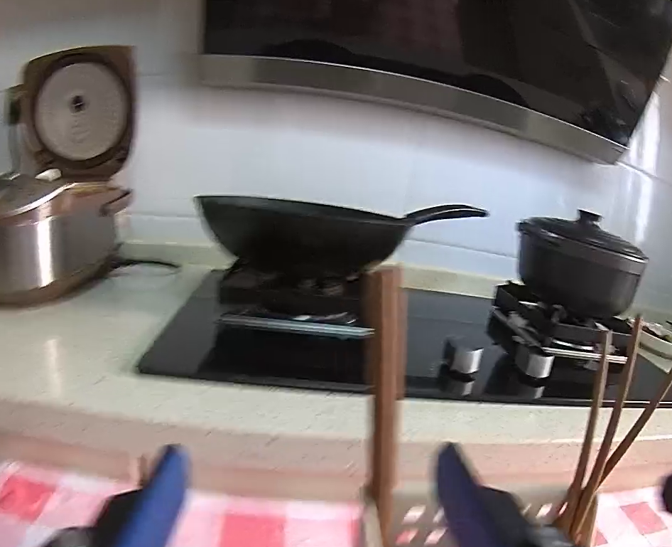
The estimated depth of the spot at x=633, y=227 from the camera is 97.5cm.
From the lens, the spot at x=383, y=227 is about 51.3cm away.
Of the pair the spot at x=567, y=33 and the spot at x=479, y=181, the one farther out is the spot at x=479, y=181.
